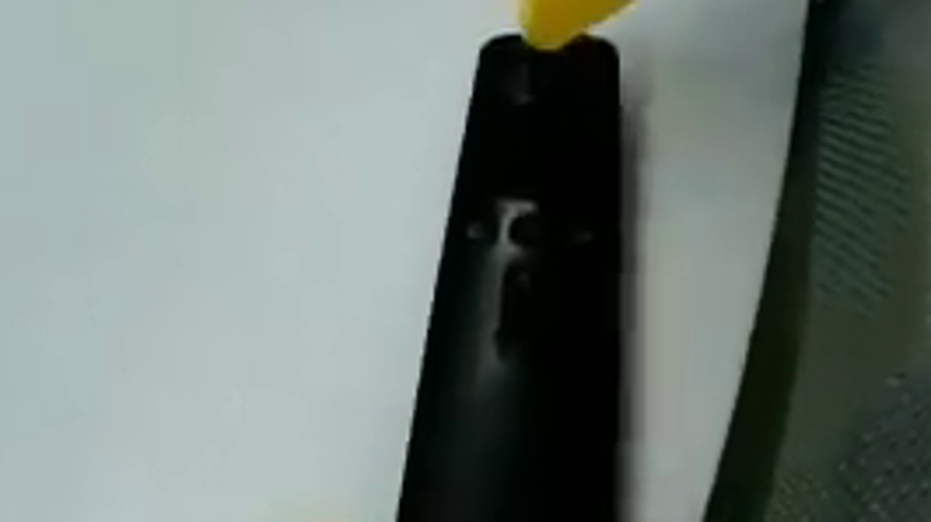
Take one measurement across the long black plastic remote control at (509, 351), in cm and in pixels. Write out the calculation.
True size ~ 3.4 cm
Edge pixels: (429, 342), (617, 363)
Apparent size = sqrt((617 - 429)**2 + (363 - 342)**2) = 189 px
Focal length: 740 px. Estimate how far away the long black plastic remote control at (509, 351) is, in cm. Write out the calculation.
Depth = focal length * true size / apparent size = 740 * 3.4 / 189 = 13.3 cm
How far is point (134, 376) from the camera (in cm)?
14.7
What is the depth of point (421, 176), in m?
0.185
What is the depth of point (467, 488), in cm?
11.0
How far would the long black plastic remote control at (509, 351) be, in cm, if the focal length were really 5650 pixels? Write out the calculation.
Depth = focal length * true size / apparent size = 5650 * 3.4 / 189 = 101.6 cm
